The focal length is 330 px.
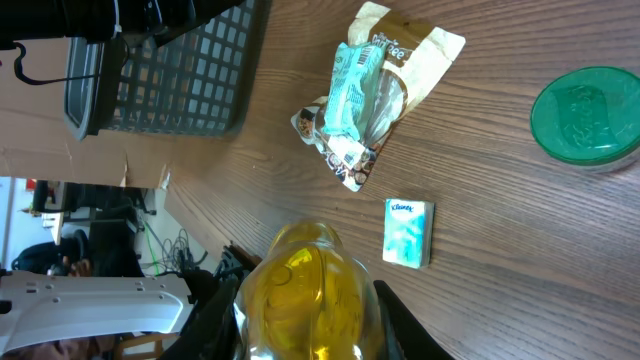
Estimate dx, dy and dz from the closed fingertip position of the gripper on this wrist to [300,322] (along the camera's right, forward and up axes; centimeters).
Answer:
(-0.4, -2.3, 0.3)

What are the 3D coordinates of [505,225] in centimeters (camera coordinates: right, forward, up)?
(18.7, 32.0, -4.7)

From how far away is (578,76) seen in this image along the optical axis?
0.221 metres

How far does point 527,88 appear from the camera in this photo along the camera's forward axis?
31.5 centimetres

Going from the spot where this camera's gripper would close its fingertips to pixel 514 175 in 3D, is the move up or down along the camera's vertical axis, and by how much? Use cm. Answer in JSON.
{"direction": "up", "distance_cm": 3.8}

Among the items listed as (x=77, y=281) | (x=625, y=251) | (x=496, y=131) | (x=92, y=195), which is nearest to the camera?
(x=625, y=251)

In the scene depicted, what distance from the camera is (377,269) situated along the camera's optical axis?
0.422 metres

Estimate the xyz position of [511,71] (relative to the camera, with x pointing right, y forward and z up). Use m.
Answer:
(0.197, 0.326, 0.108)

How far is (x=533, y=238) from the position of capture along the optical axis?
302 mm

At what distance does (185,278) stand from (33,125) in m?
0.591

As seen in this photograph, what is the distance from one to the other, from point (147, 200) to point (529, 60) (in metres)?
3.764

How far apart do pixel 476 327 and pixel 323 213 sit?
0.818ft

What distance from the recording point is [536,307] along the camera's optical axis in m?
0.296

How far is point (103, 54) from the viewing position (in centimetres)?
45.6

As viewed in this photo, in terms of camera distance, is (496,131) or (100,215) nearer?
(496,131)

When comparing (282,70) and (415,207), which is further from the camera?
(282,70)

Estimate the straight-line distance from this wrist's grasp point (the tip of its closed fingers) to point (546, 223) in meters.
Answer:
0.292

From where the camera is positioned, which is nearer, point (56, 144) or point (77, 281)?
point (77, 281)

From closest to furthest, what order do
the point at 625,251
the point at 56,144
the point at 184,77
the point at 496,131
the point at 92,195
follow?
1. the point at 625,251
2. the point at 496,131
3. the point at 184,77
4. the point at 56,144
5. the point at 92,195

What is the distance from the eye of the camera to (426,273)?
14.75 inches

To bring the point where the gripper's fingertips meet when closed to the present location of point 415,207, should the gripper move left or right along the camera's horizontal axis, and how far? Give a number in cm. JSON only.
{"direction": "right", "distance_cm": 11.0}

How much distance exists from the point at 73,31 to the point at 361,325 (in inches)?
11.50

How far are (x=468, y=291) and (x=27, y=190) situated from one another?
4.510 metres

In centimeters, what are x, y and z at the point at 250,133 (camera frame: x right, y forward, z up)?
(-13.6, 66.4, 9.2)

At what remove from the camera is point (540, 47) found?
1.017 feet

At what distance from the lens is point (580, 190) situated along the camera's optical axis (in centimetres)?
28.0
